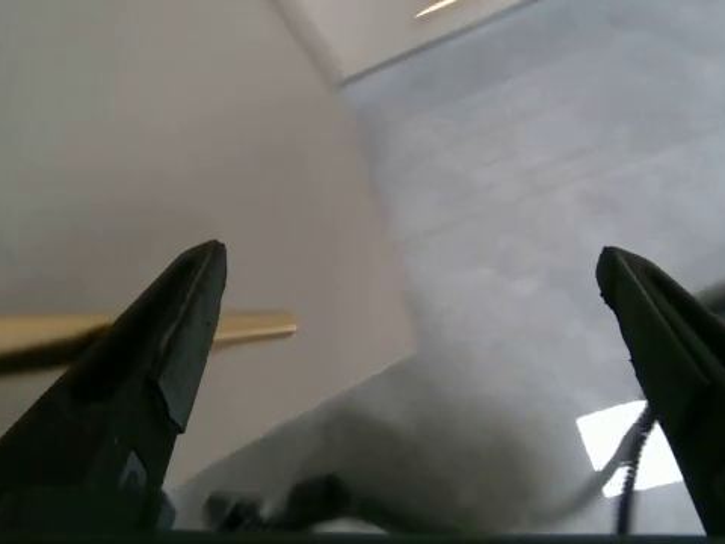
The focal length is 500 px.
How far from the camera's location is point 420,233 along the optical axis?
0.737 m

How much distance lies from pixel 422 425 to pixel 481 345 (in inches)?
5.73

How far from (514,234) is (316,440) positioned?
430mm

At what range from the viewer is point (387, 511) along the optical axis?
28.48 inches

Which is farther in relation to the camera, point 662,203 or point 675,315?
point 662,203

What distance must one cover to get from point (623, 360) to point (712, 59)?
0.418 meters

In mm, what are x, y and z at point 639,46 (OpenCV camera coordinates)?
(382, -312, 663)

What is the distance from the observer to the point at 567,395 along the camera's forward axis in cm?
66.4

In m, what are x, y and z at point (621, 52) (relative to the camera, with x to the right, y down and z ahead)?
(0.359, -0.305, 0.668)

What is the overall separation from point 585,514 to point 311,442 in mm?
398

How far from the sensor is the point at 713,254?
619mm

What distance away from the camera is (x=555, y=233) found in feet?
2.242

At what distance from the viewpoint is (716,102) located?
63.3 centimetres

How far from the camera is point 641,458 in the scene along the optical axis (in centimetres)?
63.3

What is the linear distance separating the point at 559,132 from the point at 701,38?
0.216m

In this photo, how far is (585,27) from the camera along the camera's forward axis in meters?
0.679

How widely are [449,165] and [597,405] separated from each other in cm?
39.3

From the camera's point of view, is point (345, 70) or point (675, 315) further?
point (345, 70)

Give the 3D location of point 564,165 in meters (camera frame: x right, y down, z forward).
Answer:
(0.284, -0.151, 0.685)

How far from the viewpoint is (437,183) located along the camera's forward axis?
0.732m
